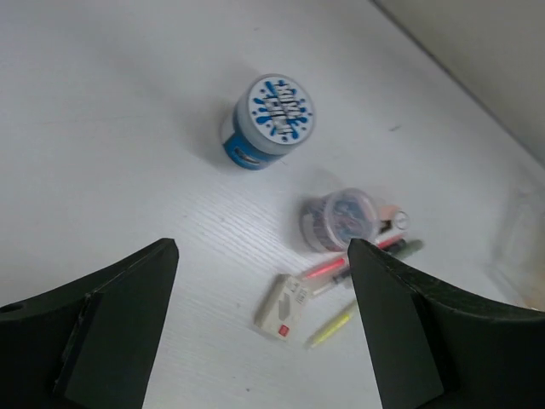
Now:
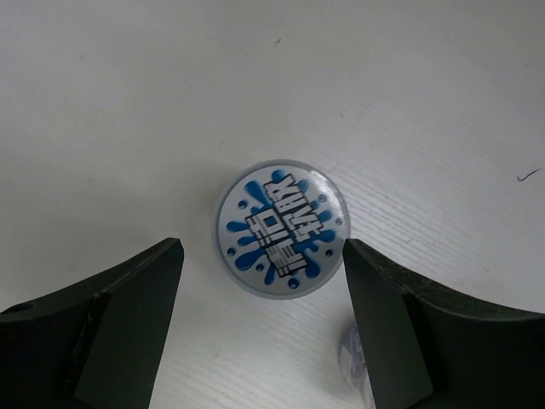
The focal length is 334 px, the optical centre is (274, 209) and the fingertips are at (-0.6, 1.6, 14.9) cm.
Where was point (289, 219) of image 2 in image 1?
[285, 106]
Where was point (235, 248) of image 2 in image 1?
[256, 112]
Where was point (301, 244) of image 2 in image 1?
[290, 120]
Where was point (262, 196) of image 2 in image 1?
[273, 90]
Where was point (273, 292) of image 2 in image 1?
[274, 141]
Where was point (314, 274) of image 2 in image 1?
[295, 138]
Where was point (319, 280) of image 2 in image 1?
[298, 142]
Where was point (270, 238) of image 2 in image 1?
[274, 112]
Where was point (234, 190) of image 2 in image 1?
[258, 83]
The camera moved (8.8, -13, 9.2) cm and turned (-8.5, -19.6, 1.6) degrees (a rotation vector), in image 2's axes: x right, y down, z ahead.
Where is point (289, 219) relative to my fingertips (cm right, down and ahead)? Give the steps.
In image 1: (285, 106)
Lens distortion: small
With the camera's turn undone = (285, 106) rotated by (8.5, 19.6, -1.6) degrees = (406, 36)
Shift in y = 36 − 219 = -183 px
Pixels from centre = 36 − 209 = -173 px
Depth = (focal length × move down − pixels from centre × move ahead) ÷ shift = (334 × (-13) − (-173) × 9.2) ÷ (-183) = (-4342 − (-1591.6)) ÷ (-183) = -2750.4 ÷ (-183) = 15.0 cm
Right of the camera = (x − centre x) × depth ÷ focal length = (289 − 274) × 15.0 ÷ 334 = 0.7 cm
Down from the camera = (y − centre y) × depth ÷ focal length = (219 − 209) × 15.0 ÷ 334 = 0.4 cm
Offset = (right, down, depth) − fingertips = (0.7, 0.4, 15.0) − (-0.6, 1.6, 14.9) = (1.3, -1.2, 0.1) cm
Between the fingers? maybe
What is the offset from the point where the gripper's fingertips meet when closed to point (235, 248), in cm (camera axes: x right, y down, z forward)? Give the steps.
In image 1: (256, 112)
Lens distortion: small
With the camera's turn undone = (256, 112) rotated by (8.5, 19.6, -1.6) degrees = (372, 48)
Shift in y = 48 − 248 = -200 px
Pixels from centre = 48 − 209 = -161 px
Depth = (focal length × move down − pixels from centre × move ahead) ÷ shift = (334 × (-13) − (-161) × 9.2) ÷ (-200) = (-4342 − (-1481.2)) ÷ (-200) = -2860.8 ÷ (-200) = 14.3 cm
Right of the camera = (x − centre x) × depth ÷ focal length = (235 − 274) × 14.3 ÷ 334 = -1.7 cm
Down from the camera = (y − centre y) × depth ÷ focal length = (248 − 209) × 14.3 ÷ 334 = 1.7 cm
Offset = (right, down, depth) − fingertips = (-1.7, 1.7, 14.3) − (-0.6, 1.6, 14.9) = (-1.1, 0.1, -0.6) cm
Between the fingers? yes
